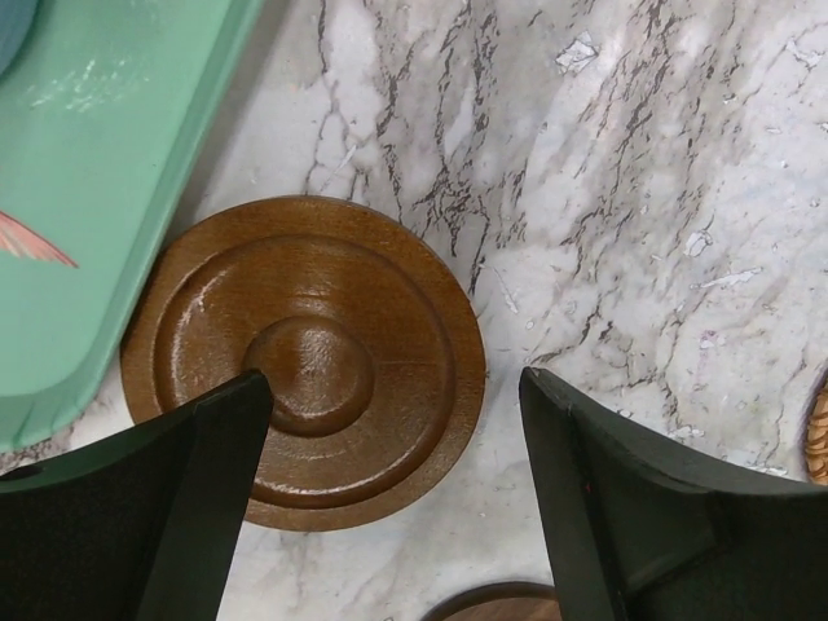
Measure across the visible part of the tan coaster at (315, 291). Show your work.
Actual size: about 10.7 cm
Edges: (176, 241), (443, 474)
Size in the image = sqrt((443 - 176)^2 + (474 - 241)^2) = 354 px
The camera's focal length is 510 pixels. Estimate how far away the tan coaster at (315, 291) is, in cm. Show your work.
Distance from the camera = focal length * actual size / size in the image = 510 * 10.7 / 354 = 15.4 cm
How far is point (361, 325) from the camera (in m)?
0.153
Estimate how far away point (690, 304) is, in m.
0.164
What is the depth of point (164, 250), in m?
0.140
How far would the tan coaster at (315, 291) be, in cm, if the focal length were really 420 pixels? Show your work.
Distance from the camera = focal length * actual size / size in the image = 420 * 10.7 / 354 = 12.7 cm
